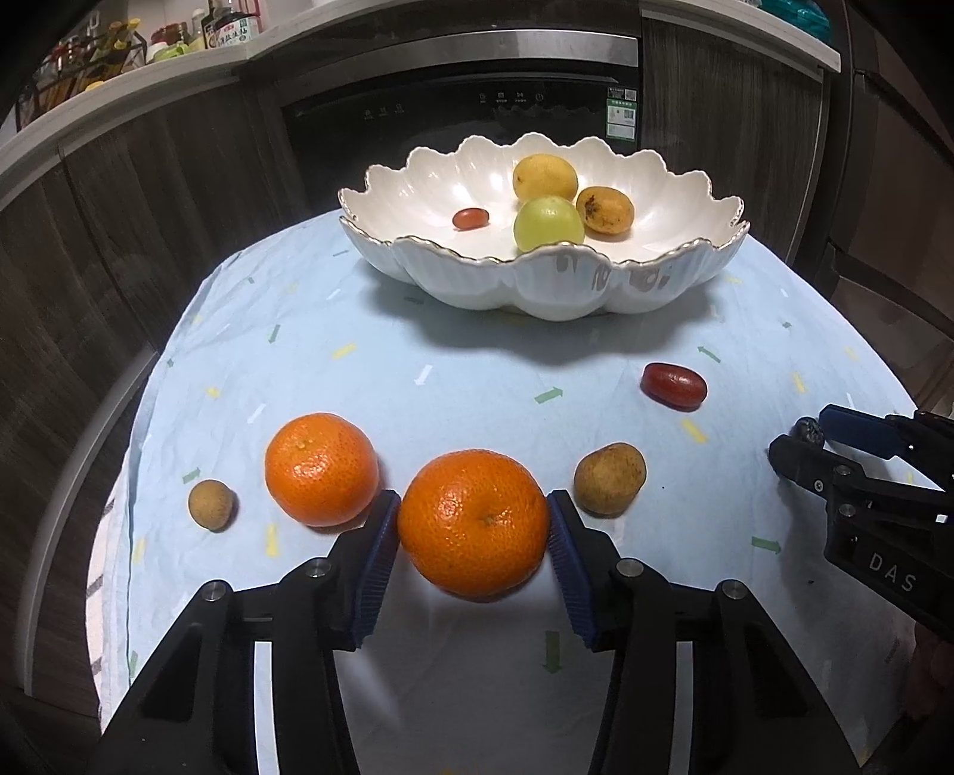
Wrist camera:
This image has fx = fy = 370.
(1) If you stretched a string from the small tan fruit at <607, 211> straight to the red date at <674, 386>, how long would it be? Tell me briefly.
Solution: Best guess: 0.154 metres.
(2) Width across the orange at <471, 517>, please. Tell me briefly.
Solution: Just about 0.044 metres.
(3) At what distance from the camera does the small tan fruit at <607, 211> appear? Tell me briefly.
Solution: That's 0.229 metres.
